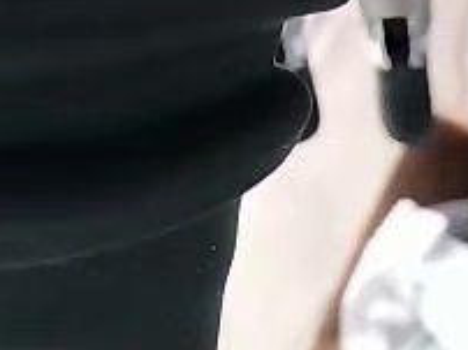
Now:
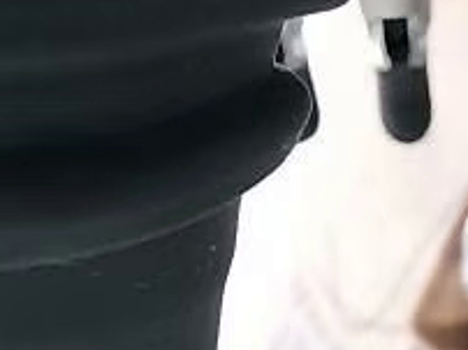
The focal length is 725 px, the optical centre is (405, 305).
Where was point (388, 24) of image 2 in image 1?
on the gripper
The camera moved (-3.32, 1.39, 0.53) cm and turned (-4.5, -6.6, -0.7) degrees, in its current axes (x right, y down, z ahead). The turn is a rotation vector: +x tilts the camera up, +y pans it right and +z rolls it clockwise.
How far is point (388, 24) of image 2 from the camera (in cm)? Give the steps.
In image 1: it moves with the camera, so can't triangulate
Depth by eye ≈ 14.0 cm
